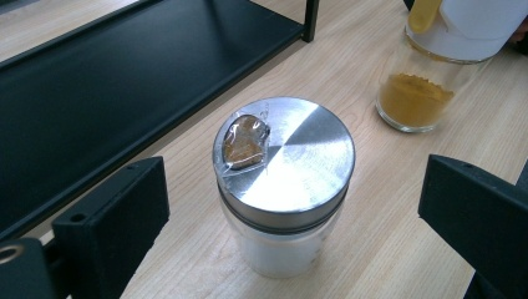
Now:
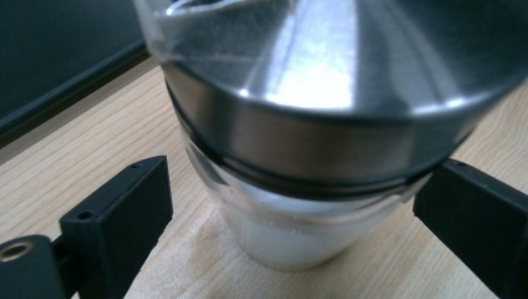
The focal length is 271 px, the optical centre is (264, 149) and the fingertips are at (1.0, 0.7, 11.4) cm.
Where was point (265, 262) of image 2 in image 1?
[263, 272]
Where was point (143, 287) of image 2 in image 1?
[183, 291]
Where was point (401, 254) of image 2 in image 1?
[354, 267]
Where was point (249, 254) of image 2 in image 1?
[252, 268]
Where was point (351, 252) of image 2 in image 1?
[320, 266]
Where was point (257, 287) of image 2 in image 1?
[258, 290]
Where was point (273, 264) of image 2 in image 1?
[268, 274]
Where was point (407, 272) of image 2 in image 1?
[357, 279]
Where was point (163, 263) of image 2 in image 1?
[195, 275]
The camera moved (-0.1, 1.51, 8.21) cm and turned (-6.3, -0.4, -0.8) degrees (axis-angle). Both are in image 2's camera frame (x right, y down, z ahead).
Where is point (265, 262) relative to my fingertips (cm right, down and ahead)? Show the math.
Same point in image 1: (263, 272)
Lens distortion: small
With the camera's turn undone = (263, 272) rotated by (6.3, 0.4, 0.8) degrees = (263, 238)
Parallax in y = 238 - 262 = -24 px
Pixels from centre = 238 - 149 = 89 px
Depth = (focal length * move down - pixels from centre * move ahead) / parallax = (271 * 1.51 - 89 * 8.21) / (-24) = (409.21 - 730.69) / (-24) = -321.48 / (-24) = 13.4 cm
Right of the camera = (x - centre x) * depth / focal length = (265 - 264) * 13.4 / 271 = 0.0 cm
Down from the camera = (y - centre y) * depth / focal length = (262 - 149) * 13.4 / 271 = 5.6 cm
From the fingertips = (right, down, depth) - fingertips = (0.0, 5.6, 13.4) - (1.0, 0.7, 11.4) = (-1.0, 4.9, 2.0) cm
If I closed now, would that point be between the fingertips? no
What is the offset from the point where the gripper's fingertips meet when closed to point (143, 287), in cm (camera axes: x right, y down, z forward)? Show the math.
Same point in image 1: (183, 291)
Lens distortion: small
With the camera's turn undone = (183, 291) rotated by (6.3, 0.4, 0.8) degrees = (187, 254)
Parallax in x = 187 - 143 = 44 px
Pixels from centre = 187 - 264 = -77 px
Depth = (focal length * move right - pixels from centre * move ahead) / parallax = (271 * (-0.1) - (-77) * 8.21) / 44 = (-27.1 - (-632.17)) / 44 = 605.07 / 44 = 13.8 cm
Right of the camera = (x - centre x) * depth / focal length = (143 - 264) * 13.8 / 271 = -6.2 cm
Down from the camera = (y - centre y) * depth / focal length = (287 - 149) * 13.8 / 271 = 7.0 cm
From the fingertips = (right, down, depth) - fingertips = (-6.2, 7.0, 13.8) - (1.0, 0.7, 11.4) = (-7.2, 6.3, 2.4) cm
If I closed now, would that point be between the fingertips? no
